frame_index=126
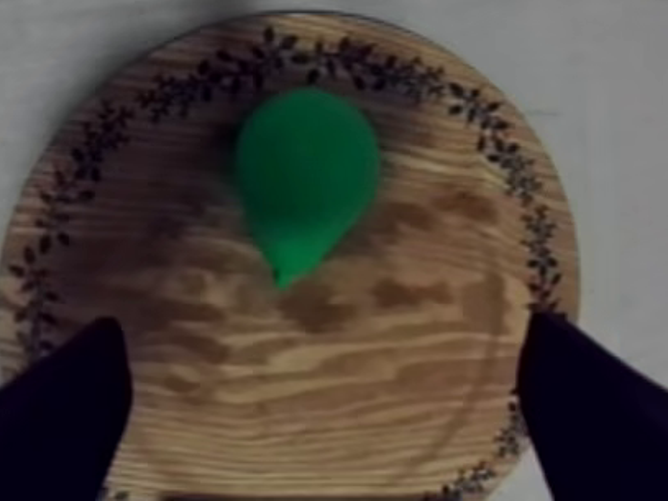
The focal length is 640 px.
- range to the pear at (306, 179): 25.1 cm
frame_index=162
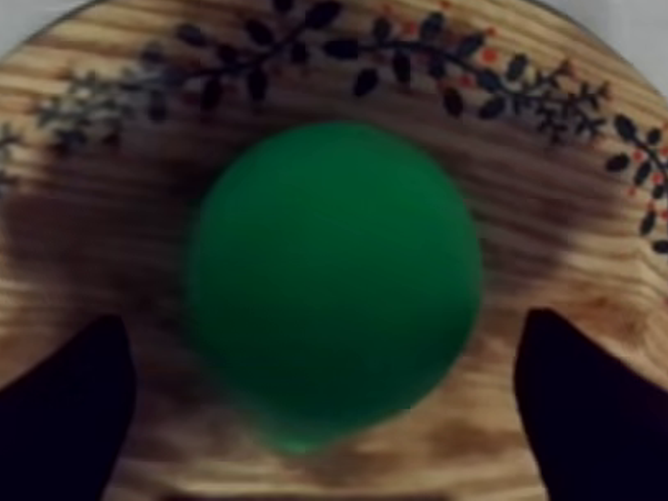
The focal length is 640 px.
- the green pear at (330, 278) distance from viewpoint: 11.2 cm
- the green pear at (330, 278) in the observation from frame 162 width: 6.3 cm
